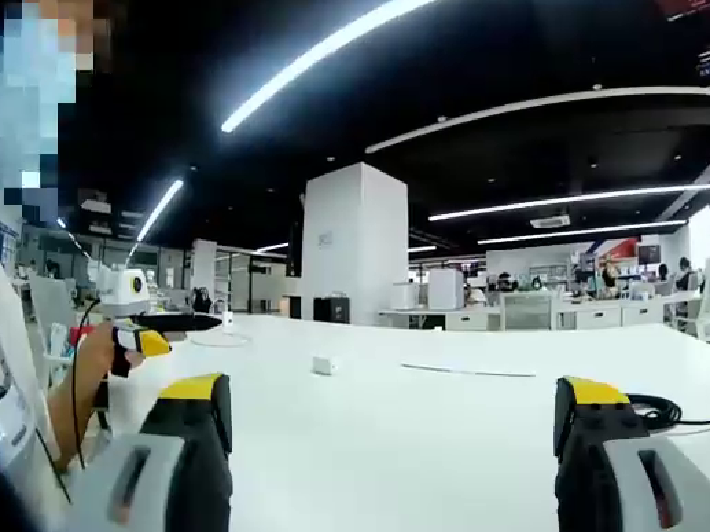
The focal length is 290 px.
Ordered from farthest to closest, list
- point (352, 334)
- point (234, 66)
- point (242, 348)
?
point (234, 66) > point (352, 334) > point (242, 348)

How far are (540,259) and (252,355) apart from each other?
5.846m

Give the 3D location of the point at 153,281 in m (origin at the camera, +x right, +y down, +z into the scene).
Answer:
(-0.694, 0.057, 0.815)

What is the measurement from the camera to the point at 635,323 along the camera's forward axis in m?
1.414

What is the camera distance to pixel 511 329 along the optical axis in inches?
77.62

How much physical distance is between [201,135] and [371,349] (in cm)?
343.6

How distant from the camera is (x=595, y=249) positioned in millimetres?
4837

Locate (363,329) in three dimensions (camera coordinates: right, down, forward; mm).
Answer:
(36, 301, 1361)

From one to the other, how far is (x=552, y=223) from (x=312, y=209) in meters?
4.467

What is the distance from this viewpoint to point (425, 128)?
2863 millimetres

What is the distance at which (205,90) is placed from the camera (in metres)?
2.233

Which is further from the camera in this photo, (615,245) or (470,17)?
(615,245)

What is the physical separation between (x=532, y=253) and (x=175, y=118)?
639.1 centimetres

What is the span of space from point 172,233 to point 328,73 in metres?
5.705

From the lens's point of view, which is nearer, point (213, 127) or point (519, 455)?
point (519, 455)

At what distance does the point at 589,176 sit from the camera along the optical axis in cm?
321.9

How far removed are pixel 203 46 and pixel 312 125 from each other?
5.156ft

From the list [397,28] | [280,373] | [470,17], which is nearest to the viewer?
[280,373]

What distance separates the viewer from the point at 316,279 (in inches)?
148.47

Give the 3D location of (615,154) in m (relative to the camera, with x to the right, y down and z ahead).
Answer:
(3.477, -1.514, 2.511)

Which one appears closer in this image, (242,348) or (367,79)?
(242,348)

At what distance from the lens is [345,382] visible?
500 mm

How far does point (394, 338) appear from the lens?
104.3cm
